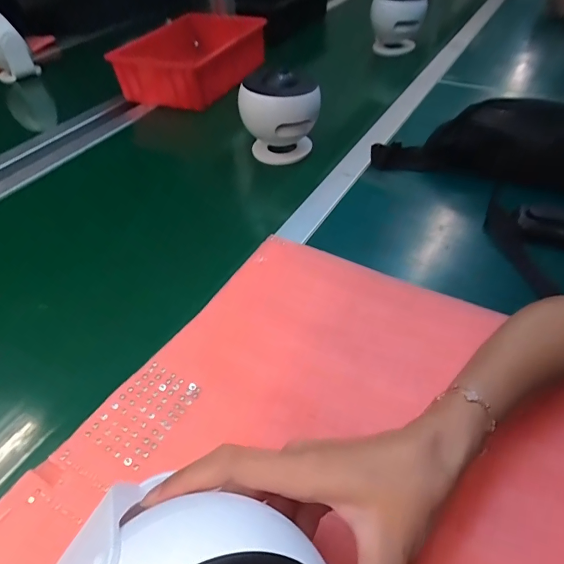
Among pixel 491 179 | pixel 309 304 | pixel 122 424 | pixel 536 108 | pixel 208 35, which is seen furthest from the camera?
pixel 208 35

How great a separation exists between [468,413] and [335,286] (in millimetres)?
208

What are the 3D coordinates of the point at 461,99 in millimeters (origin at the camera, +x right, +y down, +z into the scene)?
(347, -353, 777)

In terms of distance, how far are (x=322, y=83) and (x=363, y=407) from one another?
1741 millimetres

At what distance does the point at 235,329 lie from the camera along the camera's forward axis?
1.251 ft

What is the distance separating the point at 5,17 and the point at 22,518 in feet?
3.422

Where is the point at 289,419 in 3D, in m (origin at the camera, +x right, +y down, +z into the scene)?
(0.006, 0.109, 0.319)

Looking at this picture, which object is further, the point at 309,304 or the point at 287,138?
the point at 287,138

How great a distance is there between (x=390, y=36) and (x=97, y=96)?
0.917 metres

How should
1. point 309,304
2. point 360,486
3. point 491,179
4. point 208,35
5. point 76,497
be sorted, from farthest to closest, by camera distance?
1. point 208,35
2. point 491,179
3. point 309,304
4. point 76,497
5. point 360,486

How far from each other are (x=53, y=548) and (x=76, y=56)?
134.4 cm

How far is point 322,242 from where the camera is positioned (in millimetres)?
584

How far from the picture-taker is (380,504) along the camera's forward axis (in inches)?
7.08

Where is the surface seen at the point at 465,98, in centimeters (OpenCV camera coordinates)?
(35.3, -35.4, 77.6)

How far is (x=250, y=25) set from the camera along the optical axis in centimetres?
89.2

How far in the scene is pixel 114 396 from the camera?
34.2cm

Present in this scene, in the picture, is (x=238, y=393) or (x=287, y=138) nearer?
(x=238, y=393)

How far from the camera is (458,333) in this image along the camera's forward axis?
36.4 cm

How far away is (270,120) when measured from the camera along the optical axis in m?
0.555

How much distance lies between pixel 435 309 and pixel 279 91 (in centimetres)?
36.5

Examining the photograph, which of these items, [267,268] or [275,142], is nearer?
[267,268]

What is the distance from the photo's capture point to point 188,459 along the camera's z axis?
0.302 meters

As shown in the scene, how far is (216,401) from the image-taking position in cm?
33.5
